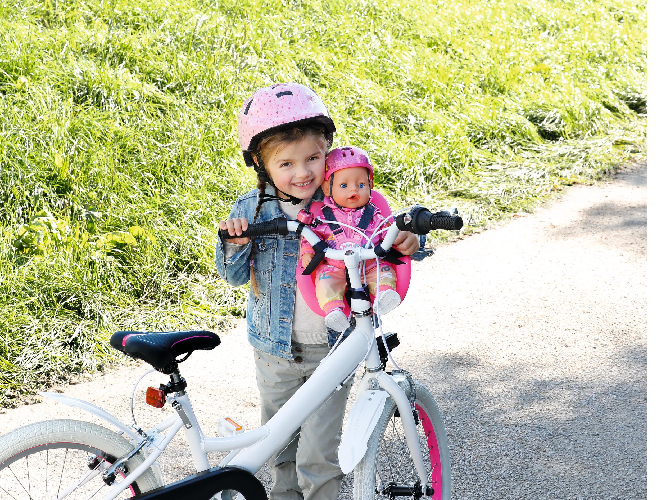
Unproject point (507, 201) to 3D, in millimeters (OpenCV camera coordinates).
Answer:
(1501, -414, 6167)

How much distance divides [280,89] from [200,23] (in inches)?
197

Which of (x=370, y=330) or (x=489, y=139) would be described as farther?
(x=489, y=139)

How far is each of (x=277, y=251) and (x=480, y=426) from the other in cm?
159

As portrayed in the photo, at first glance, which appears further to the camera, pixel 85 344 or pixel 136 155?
pixel 136 155

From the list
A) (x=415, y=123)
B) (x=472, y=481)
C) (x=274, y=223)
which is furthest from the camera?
(x=415, y=123)

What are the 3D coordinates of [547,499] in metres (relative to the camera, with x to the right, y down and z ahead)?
(0.86, 1.00, 2.86)

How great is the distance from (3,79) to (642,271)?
4893 millimetres

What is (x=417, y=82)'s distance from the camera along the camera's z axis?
7579 millimetres

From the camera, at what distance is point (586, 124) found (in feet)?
25.8

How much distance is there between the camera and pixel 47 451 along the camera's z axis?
6.43ft

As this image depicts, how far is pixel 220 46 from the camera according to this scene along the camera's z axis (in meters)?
6.63

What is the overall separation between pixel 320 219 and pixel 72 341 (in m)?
2.27

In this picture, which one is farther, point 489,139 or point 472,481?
point 489,139

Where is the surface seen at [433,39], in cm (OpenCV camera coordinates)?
(120, -252, 855)

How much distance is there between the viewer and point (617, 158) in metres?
7.21

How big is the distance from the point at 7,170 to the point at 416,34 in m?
5.48

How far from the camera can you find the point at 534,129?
7.56 m

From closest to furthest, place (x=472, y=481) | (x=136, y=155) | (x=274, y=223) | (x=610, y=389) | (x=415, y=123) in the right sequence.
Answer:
(x=274, y=223) → (x=472, y=481) → (x=610, y=389) → (x=136, y=155) → (x=415, y=123)

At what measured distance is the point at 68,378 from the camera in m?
3.62

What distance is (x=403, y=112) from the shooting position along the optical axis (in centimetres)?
710

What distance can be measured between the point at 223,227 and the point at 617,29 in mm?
9834

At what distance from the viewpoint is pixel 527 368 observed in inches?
154
